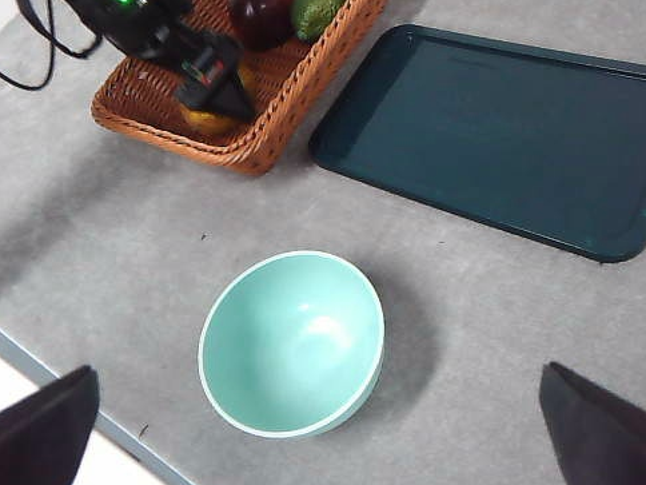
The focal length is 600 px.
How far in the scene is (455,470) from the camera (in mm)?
352

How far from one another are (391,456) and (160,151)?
1.160ft

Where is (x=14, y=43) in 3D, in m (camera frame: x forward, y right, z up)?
(0.752, -0.386, 0.249)

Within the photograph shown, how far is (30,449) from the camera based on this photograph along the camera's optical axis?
9.8 cm

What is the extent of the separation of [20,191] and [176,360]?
0.28 metres

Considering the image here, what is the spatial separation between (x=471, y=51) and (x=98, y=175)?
36.2cm

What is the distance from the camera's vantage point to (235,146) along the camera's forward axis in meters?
0.45

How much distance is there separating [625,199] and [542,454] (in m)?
0.17

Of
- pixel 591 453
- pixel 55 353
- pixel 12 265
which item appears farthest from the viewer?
pixel 12 265

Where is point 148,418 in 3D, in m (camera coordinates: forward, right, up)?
(0.430, -0.124, -0.126)

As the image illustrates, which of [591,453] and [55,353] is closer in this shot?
[591,453]

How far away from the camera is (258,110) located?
21.62 inches

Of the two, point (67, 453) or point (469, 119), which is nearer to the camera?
point (67, 453)

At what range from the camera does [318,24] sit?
1.715 feet

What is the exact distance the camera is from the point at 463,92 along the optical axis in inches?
19.23

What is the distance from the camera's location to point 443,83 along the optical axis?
500 mm

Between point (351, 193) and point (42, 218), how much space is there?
11.98 inches

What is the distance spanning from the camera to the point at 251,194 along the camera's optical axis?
508mm

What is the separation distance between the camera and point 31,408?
0.333 feet

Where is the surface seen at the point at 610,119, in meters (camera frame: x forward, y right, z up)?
(0.434, 0.206, 0.088)

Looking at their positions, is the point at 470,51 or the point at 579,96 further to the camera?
the point at 470,51

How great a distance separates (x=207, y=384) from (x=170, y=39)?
0.26 metres

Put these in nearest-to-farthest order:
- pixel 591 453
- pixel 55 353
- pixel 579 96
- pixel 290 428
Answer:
1. pixel 591 453
2. pixel 290 428
3. pixel 579 96
4. pixel 55 353
